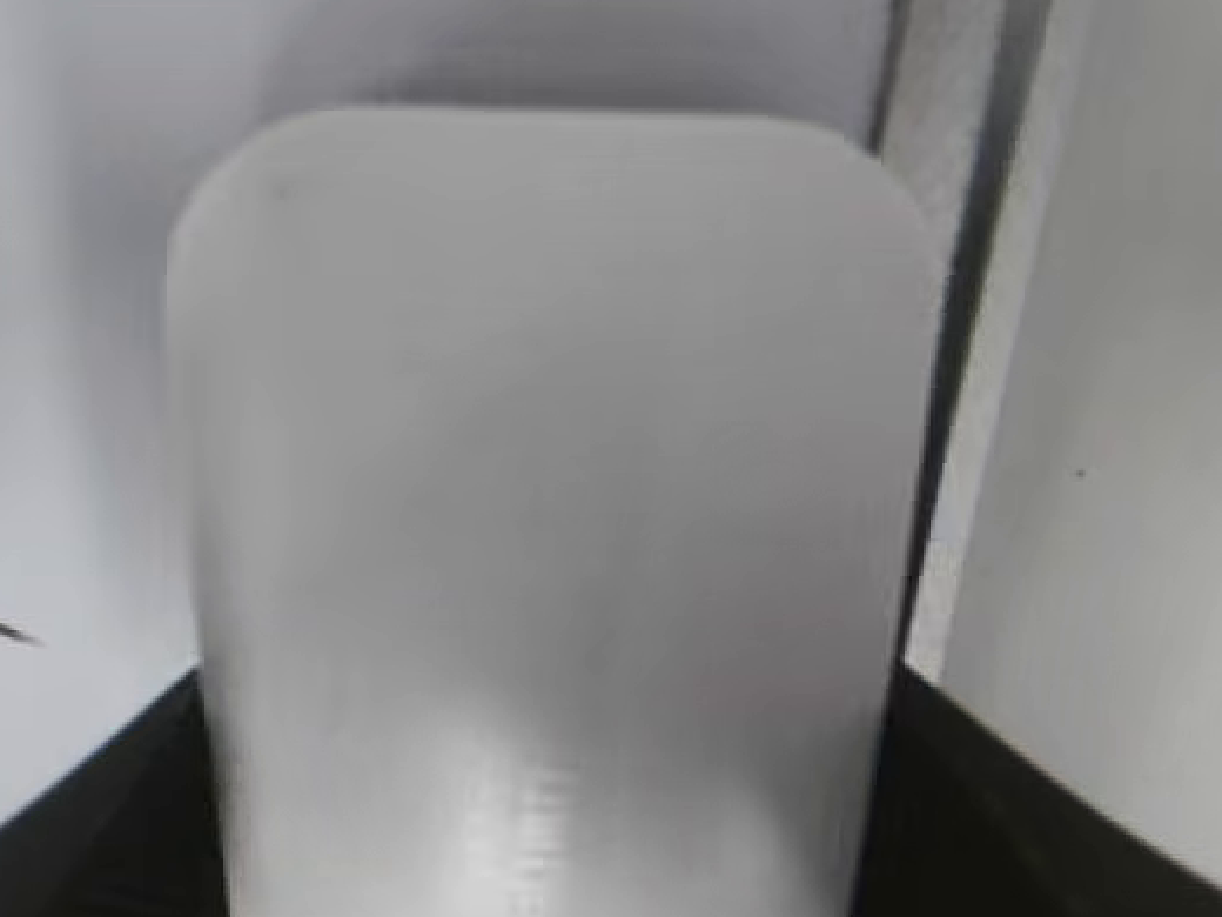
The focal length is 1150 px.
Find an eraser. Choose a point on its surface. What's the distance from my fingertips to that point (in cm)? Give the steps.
Where the fingertips would meet: at (537, 737), depth ≈ 12.1 cm
Eraser: at (544, 516), depth ≈ 9.0 cm
Forward = object depth − fingertip depth = 9.0 − 12.1 = -3.1 cm
Right of the fingertips ≈ 0.1 cm
Down from the fingertips ≈ -2.4 cm
Distance = √(forward² + right² + down²) = √((-3.1)² + 0.1² + (-2.4)²) = 3.9 cm
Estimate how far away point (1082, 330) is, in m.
0.135
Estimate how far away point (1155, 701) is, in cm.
15.9
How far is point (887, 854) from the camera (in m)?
0.105
